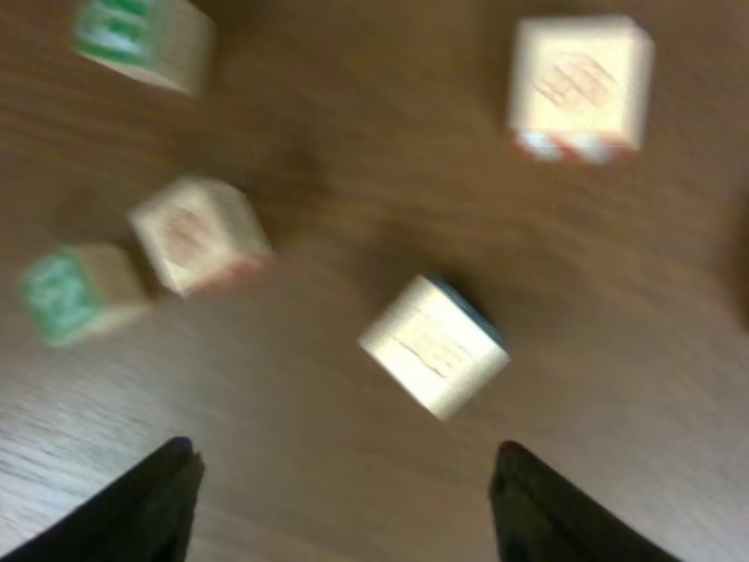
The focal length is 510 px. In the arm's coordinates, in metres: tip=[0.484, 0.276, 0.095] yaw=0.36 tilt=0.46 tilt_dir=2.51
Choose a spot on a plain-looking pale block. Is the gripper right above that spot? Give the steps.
Plain-looking pale block: at (431, 341)
Where the gripper would land: (399, 378)
Gap right in the image ≈ 0.010 m
Gap up in the image ≈ 0.012 m
Image right, in the arm's axes = (cos(yaw), sin(yaw)) = (cos(0.36), sin(0.36)) = (0.936, 0.352)
Image up, in the arm's axes = (-sin(yaw), cos(yaw)) = (-0.352, 0.936)
Move = gap right × image right + gap up × image up = 0.010 × (0.936, 0.352) + 0.012 × (-0.352, 0.936) = (0.005, 0.015) m
Goal = tip + move = (0.484, 0.276) + (0.005, 0.015) = (0.489, 0.291) m
Distance to move = √(0.005² + 0.015²) = 0.016 m
Lined up (within 0.02 m)? 0.016 < 0.02, so yes
